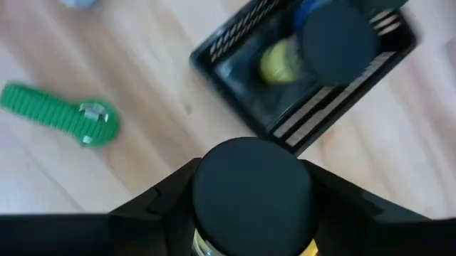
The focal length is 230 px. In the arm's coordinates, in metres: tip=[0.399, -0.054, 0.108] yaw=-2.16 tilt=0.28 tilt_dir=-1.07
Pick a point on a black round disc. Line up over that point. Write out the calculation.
Black round disc: pixel (338, 35)
Going straight down, the gripper lands at: (250, 168)
Error right in the image ≈ 0.052 m
Error up in the image ≈ 0.067 m
Image right, in the arm's axes = (cos(yaw), sin(yaw)) = (cos(-2.16), sin(-2.16)) = (-0.556, -0.831)
Image up, in the arm's axes = (-sin(yaw), cos(yaw)) = (0.831, -0.556)
Move = error right × image right + error up × image up = 0.052 × (-0.556, -0.831) + 0.067 × (0.831, -0.556) = (0.027, -0.080) m
Target = tip + move = (0.399, -0.054) + (0.027, -0.080) = (0.426, -0.134) m
Distance to move = √(0.027² + (-0.080)²) = 0.084 m
Already lined up (within 0.02 m)? 0.084 ≥ 0.02, so no
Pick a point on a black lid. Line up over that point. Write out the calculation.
Black lid: pixel (255, 220)
Going straight down, the gripper lands at: (250, 168)
Error right in the image ≈ -0.006 m, after correcting for the viewing angle (in raw pixels, the point is right of the landing spot)
Error up in the image ≈ -0.007 m
Image right, in the arm's axes = (cos(yaw), sin(yaw)) = (cos(-2.16), sin(-2.16)) = (-0.556, -0.831)
Image up, in the arm's axes = (-sin(yaw), cos(yaw)) = (0.831, -0.556)
Move = error right × image right + error up × image up = -0.006 × (-0.556, -0.831) + (-0.007) × (0.831, -0.556) = (-0.002, 0.009) m
Target = tip + move = (0.399, -0.054) + (-0.002, 0.009) = (0.397, -0.045) m
Distance to move = √((-0.002)² + 0.009²) = 0.009 m
Already lined up (within 0.02 m)? 0.009 < 0.02, so yes
